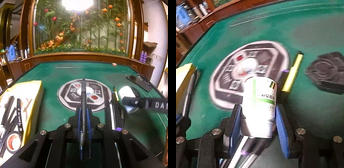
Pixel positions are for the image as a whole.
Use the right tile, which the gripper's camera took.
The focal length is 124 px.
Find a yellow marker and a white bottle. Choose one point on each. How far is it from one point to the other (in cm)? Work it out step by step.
Yellow marker: at (292, 74), depth: about 19.8 cm
White bottle: at (259, 101), depth: about 10.8 cm
Gap in the image plane: about 6.0 cm
Depth gap = 19.8 - 10.8 = 9.0 cm
Total distance = sqrt(gap in the image plane^2 + depth gap^2) = sqrt(6.0^2 + 9.0^2) = 10.8 cm
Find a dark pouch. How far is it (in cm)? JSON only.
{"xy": [330, 72], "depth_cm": 14.8}
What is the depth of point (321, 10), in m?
0.314
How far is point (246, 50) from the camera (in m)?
0.317
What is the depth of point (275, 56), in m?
0.255
